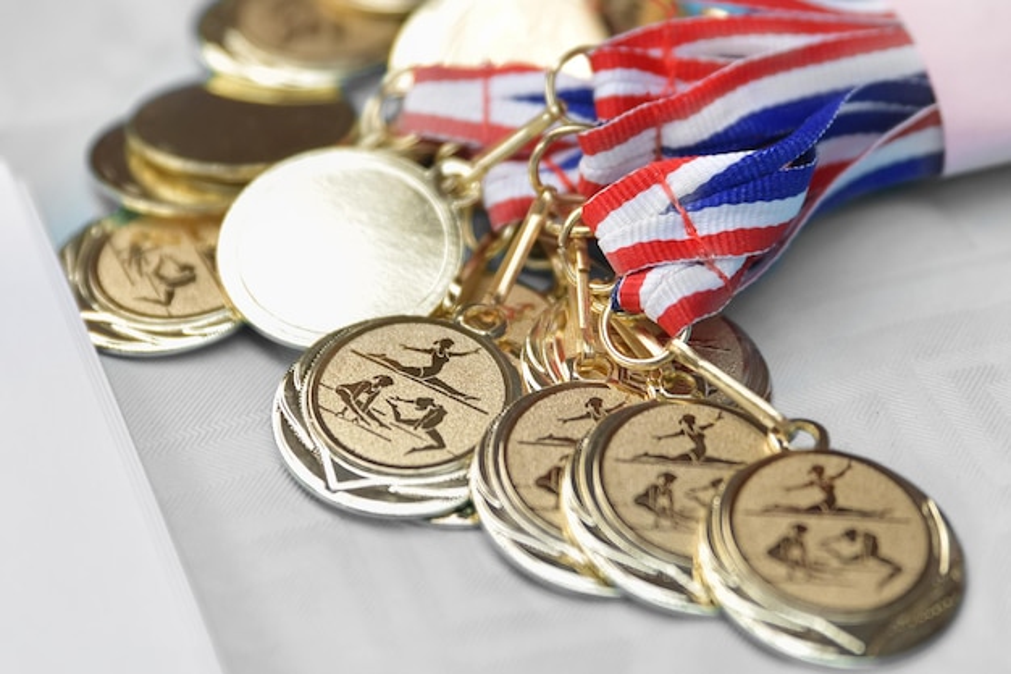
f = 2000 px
> Tell me how far it is between point (281, 429) and the round medal at (832, 558).
A) 41.9 centimeters
B) 21.9 centimeters
C) 11.5 centimeters
D) 6.0 centimeters
C
> Can you tell how far the medal rim at (803, 611) is from the camera?
A) 72.2 centimeters
B) 51.2 centimeters
C) 25.7 centimeters
D) 36.3 centimeters
D
> Is it the round medal at (832, 558) or point (423, 217) that's closer to the camera?
A) the round medal at (832, 558)
B) point (423, 217)
A
> Please tell me the depth of point (2, 453) as seen from the camera.
A) 24.7 centimeters
B) 40.8 centimeters
B
> What's the range from the camera to point (154, 490)?
A) 57.9 centimeters
B) 40.5 centimeters
C) 82.8 centimeters
B
